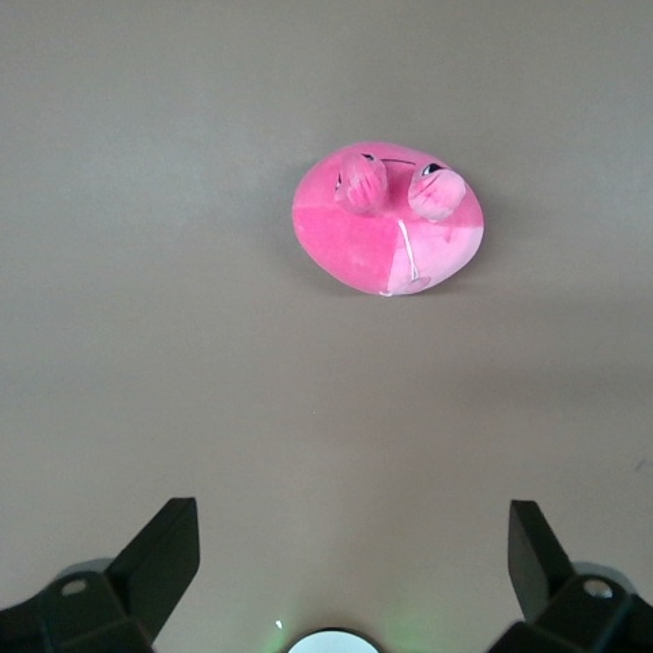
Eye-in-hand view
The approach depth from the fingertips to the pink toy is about 314 mm.
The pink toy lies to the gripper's right.
